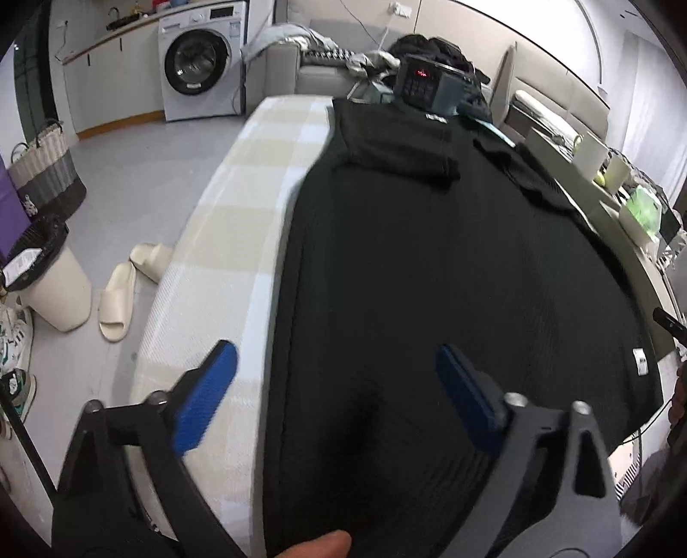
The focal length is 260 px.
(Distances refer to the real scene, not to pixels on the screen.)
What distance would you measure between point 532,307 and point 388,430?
0.194 meters

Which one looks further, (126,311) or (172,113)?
(172,113)

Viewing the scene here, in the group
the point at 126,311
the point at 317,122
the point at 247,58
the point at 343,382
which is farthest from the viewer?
the point at 247,58

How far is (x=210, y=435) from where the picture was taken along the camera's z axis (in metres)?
0.124

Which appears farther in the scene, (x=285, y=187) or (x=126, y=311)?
(x=126, y=311)

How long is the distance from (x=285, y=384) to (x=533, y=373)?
0.201 m

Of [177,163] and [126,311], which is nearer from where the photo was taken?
[126,311]

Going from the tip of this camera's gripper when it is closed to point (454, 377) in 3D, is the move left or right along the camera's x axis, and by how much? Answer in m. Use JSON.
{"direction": "right", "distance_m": 0.043}

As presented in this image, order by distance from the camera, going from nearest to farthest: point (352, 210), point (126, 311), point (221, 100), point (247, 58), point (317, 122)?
point (352, 210) → point (317, 122) → point (126, 311) → point (247, 58) → point (221, 100)

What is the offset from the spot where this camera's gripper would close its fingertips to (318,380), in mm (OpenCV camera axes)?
(-11, 31, 20)

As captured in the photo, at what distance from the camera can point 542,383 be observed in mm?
163

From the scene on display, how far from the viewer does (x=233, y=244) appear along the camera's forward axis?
0.220m

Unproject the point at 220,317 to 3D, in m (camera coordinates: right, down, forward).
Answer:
(-0.083, 0.032, 0.176)

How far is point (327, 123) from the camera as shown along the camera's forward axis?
42.6cm

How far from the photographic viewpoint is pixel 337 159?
0.988ft

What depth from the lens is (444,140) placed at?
442 millimetres

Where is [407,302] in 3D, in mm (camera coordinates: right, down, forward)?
(54, 23, 198)

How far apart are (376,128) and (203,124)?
1865 mm

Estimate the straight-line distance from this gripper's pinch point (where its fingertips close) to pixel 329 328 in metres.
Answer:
0.045

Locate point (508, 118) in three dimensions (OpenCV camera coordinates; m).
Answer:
(1.786, -1.604, 1.988)

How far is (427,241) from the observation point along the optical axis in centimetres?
24.6

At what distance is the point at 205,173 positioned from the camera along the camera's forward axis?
1.211 meters

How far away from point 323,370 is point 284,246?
0.379 ft

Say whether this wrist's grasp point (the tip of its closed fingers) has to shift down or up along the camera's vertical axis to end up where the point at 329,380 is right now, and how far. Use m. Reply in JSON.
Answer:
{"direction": "down", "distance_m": 0.031}

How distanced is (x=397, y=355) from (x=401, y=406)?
1.41 inches

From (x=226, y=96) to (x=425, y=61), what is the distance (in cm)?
148.7

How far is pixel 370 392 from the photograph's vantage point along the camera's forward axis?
151mm
